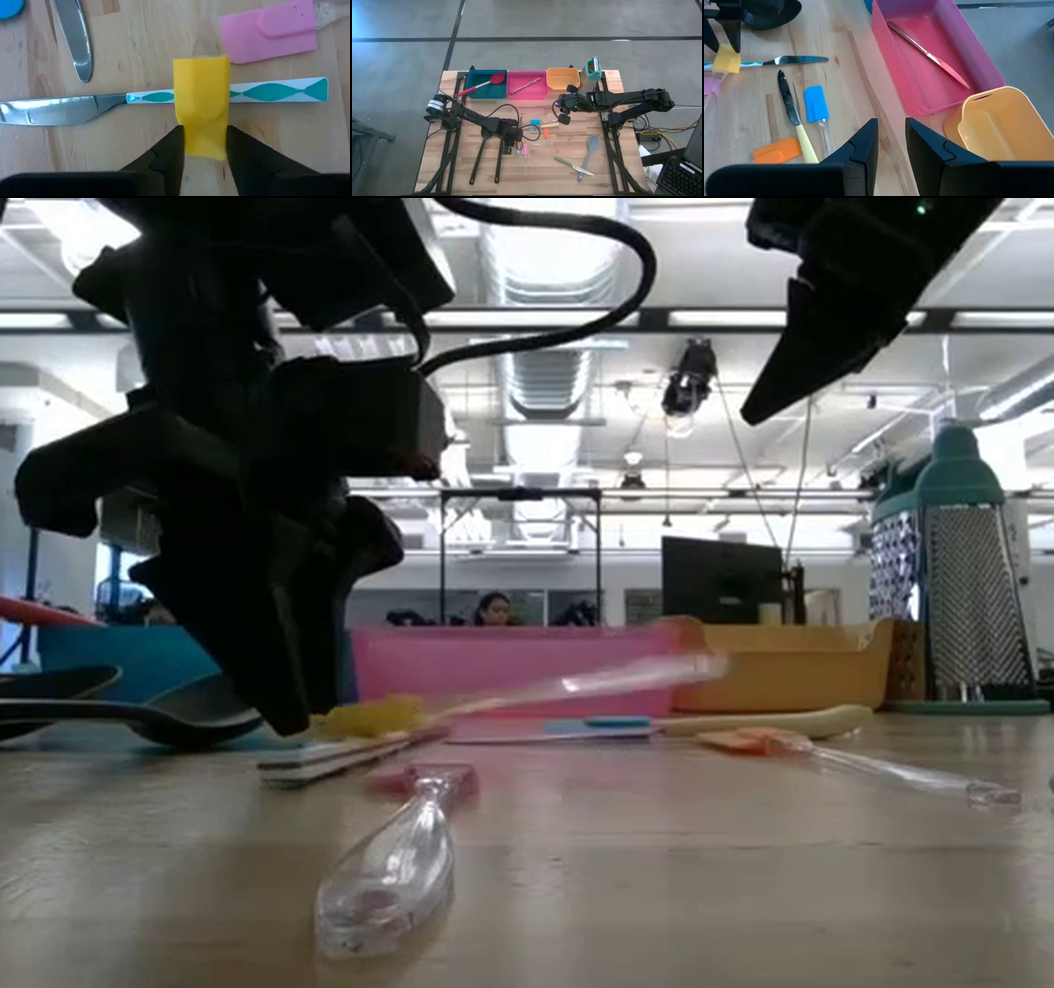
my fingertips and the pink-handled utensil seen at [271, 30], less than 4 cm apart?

no

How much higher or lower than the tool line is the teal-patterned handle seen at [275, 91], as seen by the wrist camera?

up by 2.2 cm

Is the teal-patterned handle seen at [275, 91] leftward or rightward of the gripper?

right

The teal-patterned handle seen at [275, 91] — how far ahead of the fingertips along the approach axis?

~1.1 cm

